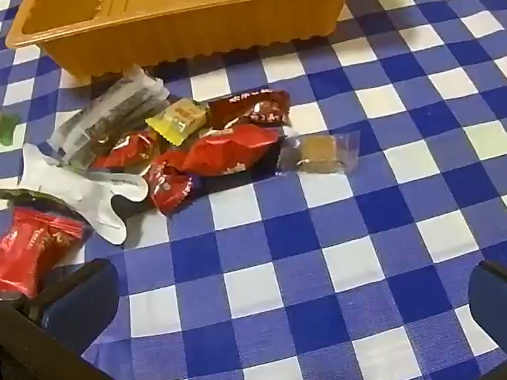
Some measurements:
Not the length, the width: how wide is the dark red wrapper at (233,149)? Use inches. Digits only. 1.0
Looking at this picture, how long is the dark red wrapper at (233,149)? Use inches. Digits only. 2.4
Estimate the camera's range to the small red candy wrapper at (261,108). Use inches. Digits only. 13.6
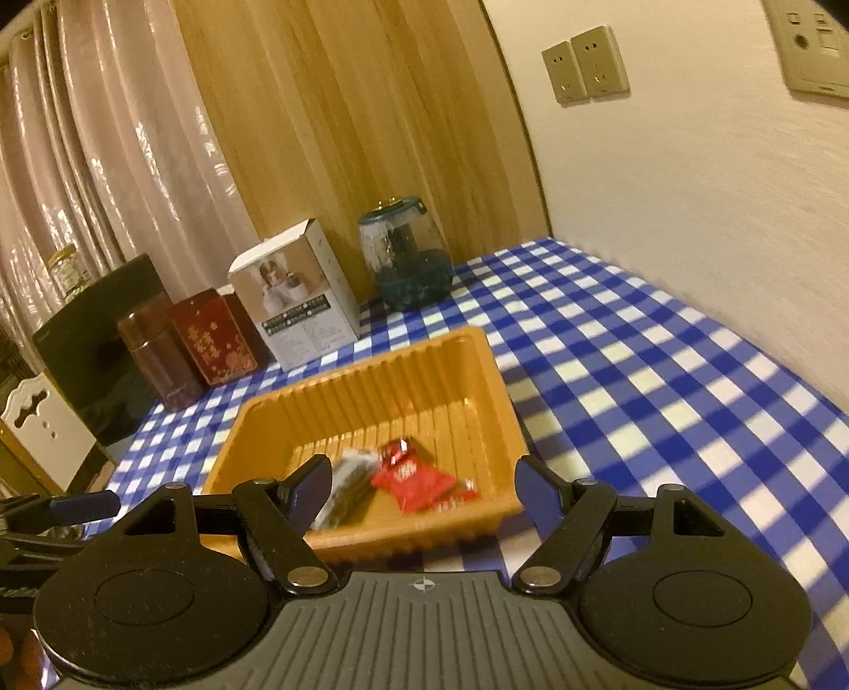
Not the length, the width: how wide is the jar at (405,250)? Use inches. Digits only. 4.7
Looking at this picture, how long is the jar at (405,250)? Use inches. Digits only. 6.7
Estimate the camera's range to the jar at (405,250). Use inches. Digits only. 22.1
